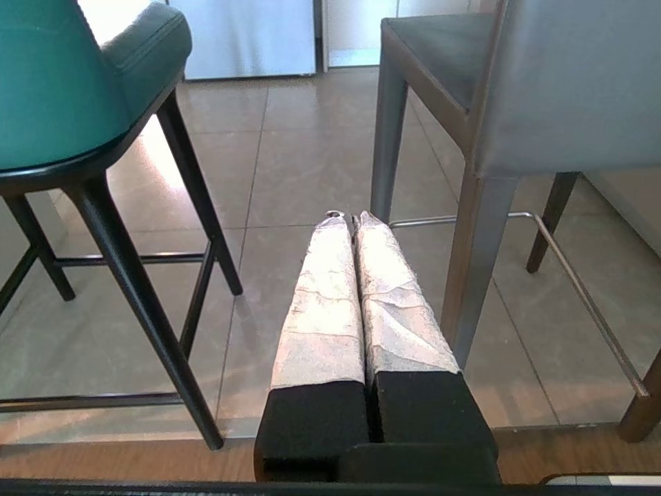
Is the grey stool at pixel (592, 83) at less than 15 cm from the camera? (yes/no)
no
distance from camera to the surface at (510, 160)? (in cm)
40.4 cm
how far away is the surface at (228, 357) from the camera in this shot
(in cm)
90.4 cm
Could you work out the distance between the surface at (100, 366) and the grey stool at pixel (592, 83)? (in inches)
36.7 in
